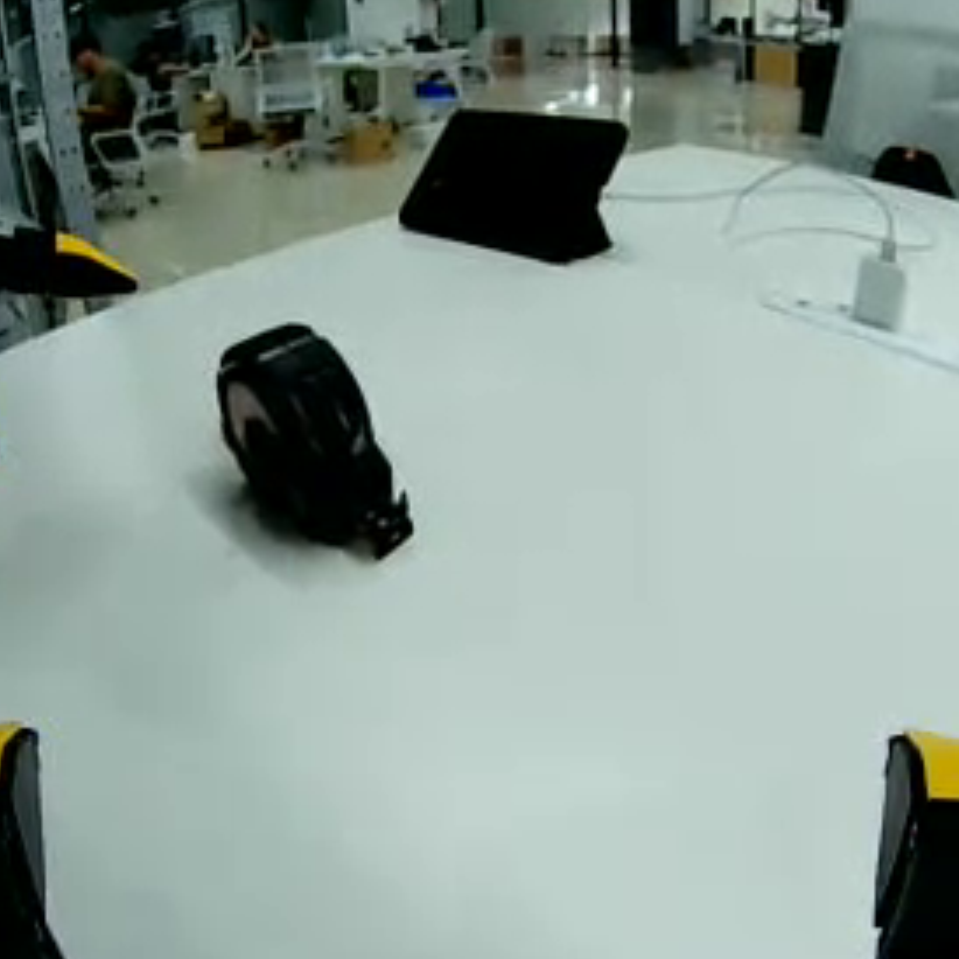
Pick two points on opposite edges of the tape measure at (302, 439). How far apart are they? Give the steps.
Actual size ≈ 10.1 cm
Edges: (260, 337), (346, 543)
Size in the image = sqrt((346 - 260)^2 + (543 - 337)^2) = 223 px
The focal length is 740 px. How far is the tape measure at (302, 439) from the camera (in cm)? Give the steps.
Distance = focal length * actual size / size in the image = 740 * 10.1 / 223 = 33.5 cm
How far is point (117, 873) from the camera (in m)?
0.180
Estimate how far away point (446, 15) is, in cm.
480.1
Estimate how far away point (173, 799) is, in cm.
20.8
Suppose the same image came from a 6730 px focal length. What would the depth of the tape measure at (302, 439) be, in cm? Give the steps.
Distance = focal length * actual size / size in the image = 6730 * 10.1 / 223 = 304.8 cm
